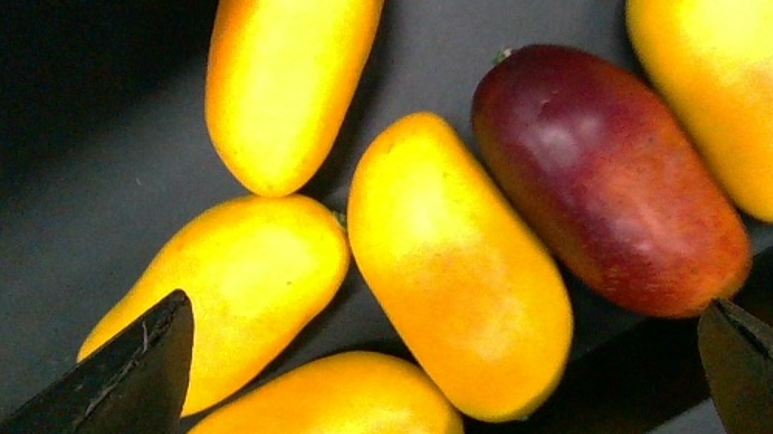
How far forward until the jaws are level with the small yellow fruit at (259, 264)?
Approx. 92 mm

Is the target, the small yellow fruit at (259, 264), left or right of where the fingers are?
Left

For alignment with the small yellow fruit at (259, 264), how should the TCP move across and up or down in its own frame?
Left: 55 mm / down: 61 mm

